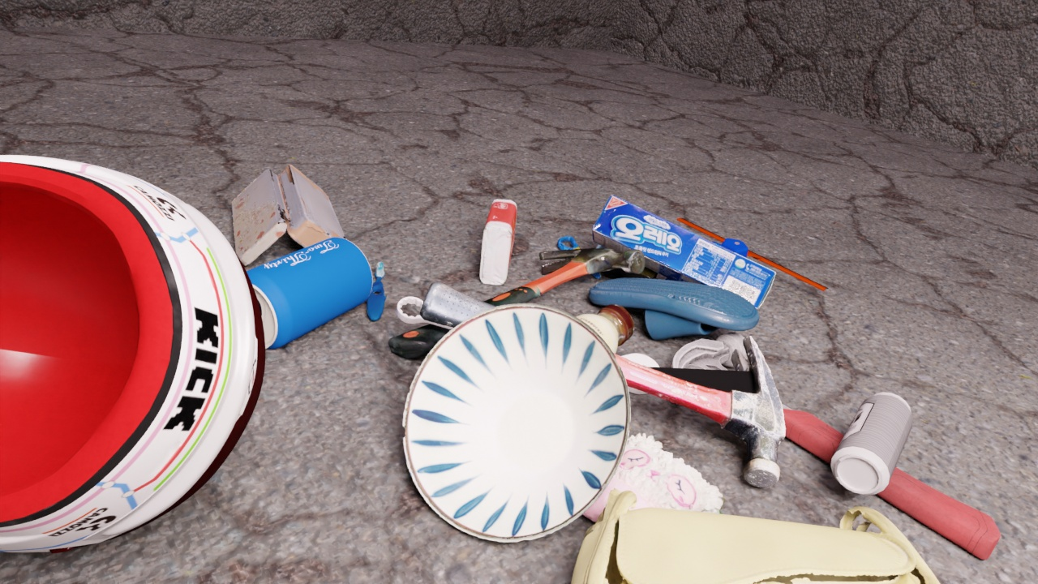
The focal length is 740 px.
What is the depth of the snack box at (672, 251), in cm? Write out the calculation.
Opposite edges: (598, 216), (767, 294)
Physical size ≈ 23.4 cm
Size in the image = √((767 - 598)² + (294 - 216)²) = 186 px
Depth = focal length × physical size / size in the image = 740 × 23.4 / 186 = 93.1 cm
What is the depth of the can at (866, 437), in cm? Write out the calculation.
Opposite edges: (892, 392), (852, 492)
Physical size ≈ 9.0 cm
Size in the image = √((892 - 852)² + (492 - 392)²) = 108 px
Depth = focal length × physical size / size in the image = 740 × 9.0 / 108 = 61.7 cm
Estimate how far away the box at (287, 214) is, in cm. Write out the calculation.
Opposite edges: (234, 249), (338, 218)
Physical size ≈ 13.9 cm
Size in the image = √((338 - 234)² + (249 - 218)²) = 109 px
Depth = focal length × physical size / size in the image = 740 × 13.9 / 109 = 94.4 cm
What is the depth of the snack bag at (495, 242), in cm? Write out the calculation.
Opposite edges: (504, 199), (491, 285)
Physical size ≈ 11.1 cm
Size in the image = √((504 - 491)² + (285 - 199)²) = 87 px
Depth = focal length × physical size / size in the image = 740 × 11.1 / 87 = 94.4 cm
